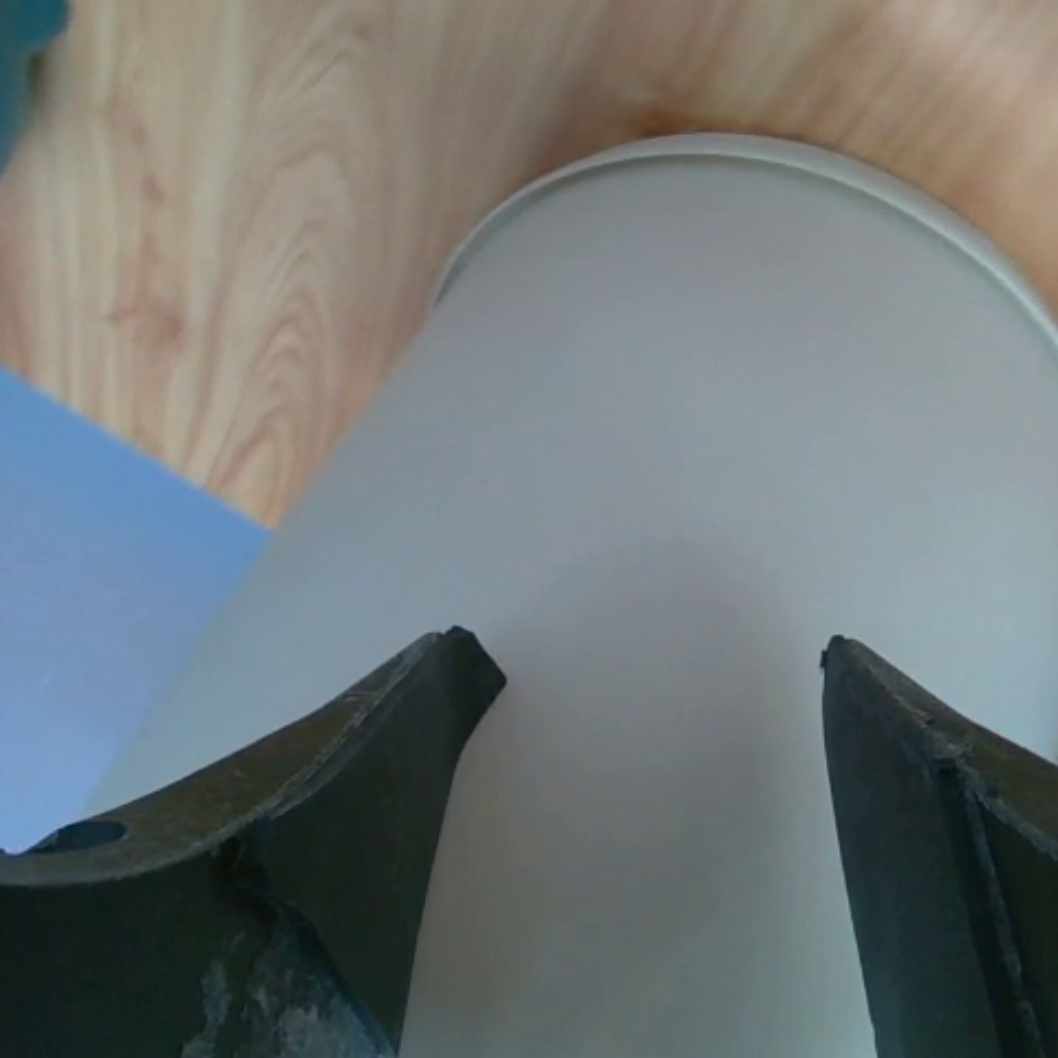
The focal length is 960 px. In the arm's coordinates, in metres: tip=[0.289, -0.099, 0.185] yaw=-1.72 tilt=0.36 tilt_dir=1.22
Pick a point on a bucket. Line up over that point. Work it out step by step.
Bucket: at (732, 441)
Spot straight below the gripper: (778, 350)
Offset right in the image ≈ -0.001 m
Offset up in the image ≈ -0.004 m
Image right, in the arm's axes = (cos(yaw), sin(yaw)) = (cos(-1.72), sin(-1.72)) = (-0.149, -0.989)
Image up, in the arm's axes = (-sin(yaw), cos(yaw)) = (0.989, -0.149)
Move = offset right × image right + offset up × image up = -0.001 × (-0.149, -0.989) + (-0.004) × (0.989, -0.149) = (-0.004, 0.002) m
Goal = tip + move = (0.289, -0.099) + (-0.004, 0.002) = (0.285, -0.097) m
Length of the move = √((-0.004)² + 0.002²) = 0.004 m
Lined up already (within 0.02 m)? 0.004 < 0.02, so yes
